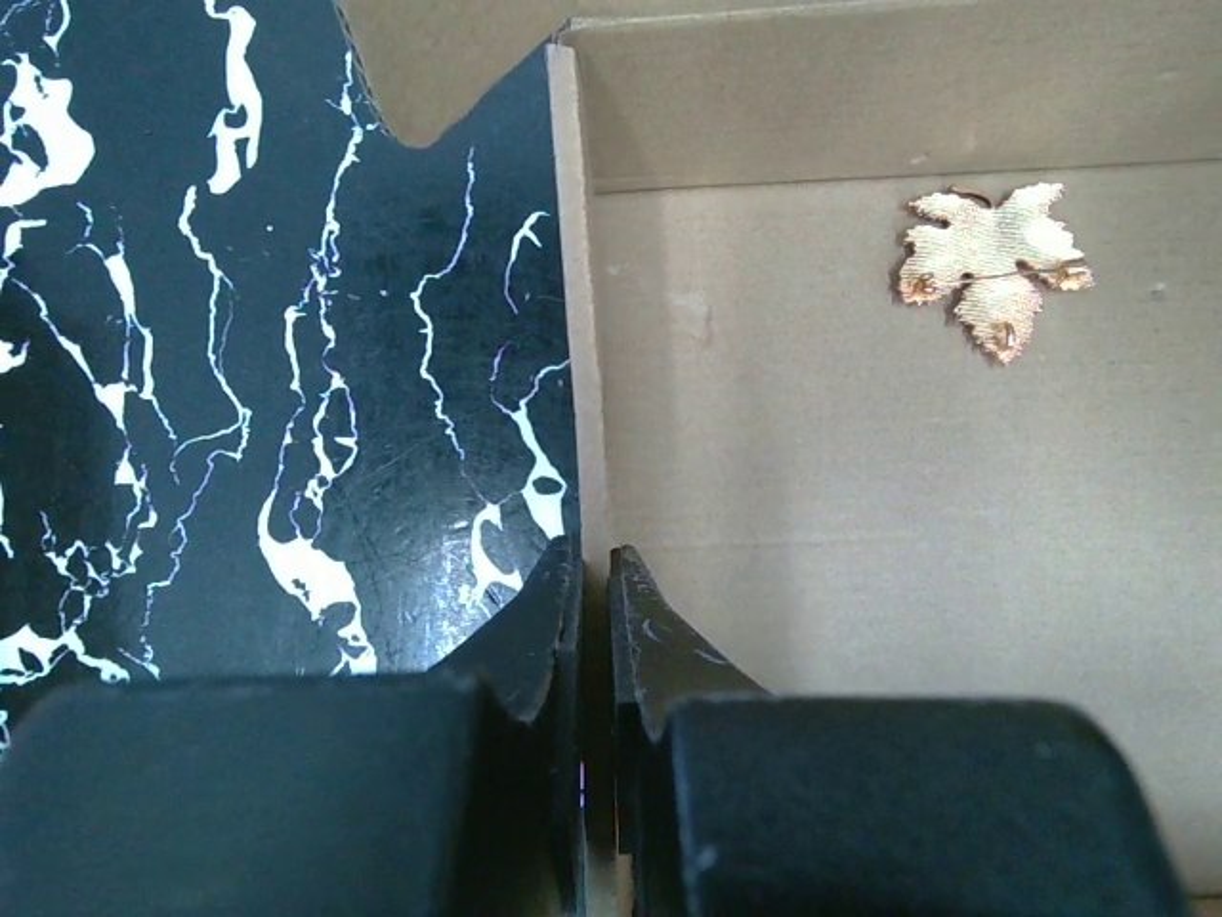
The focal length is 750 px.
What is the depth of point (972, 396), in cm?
17.8
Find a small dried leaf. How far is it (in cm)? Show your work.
Location: (986, 253)
Edge pixels: (899, 281), (1088, 268)
Apparent span = sqrt((1088 - 899)**2 + (281 - 268)**2) = 189 px
True span ~ 4.5 cm
Depth = focal length * true span / apparent span = 750 * 4.5 / 189 = 17.9 cm
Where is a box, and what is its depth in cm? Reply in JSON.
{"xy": [881, 511], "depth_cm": 17.7}
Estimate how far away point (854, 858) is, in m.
0.029
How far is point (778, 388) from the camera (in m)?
0.180
